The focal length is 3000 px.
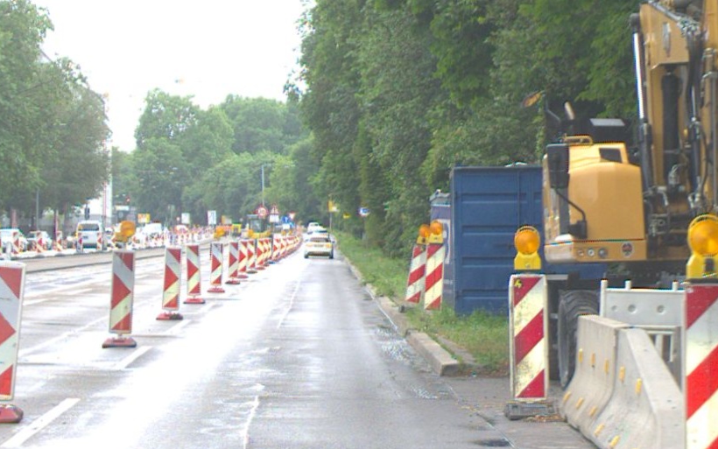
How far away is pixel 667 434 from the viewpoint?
18687 mm

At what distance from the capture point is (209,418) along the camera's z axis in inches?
931

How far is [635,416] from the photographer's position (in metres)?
20.7

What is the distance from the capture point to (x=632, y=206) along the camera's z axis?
2922 cm

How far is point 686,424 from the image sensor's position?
60.3ft
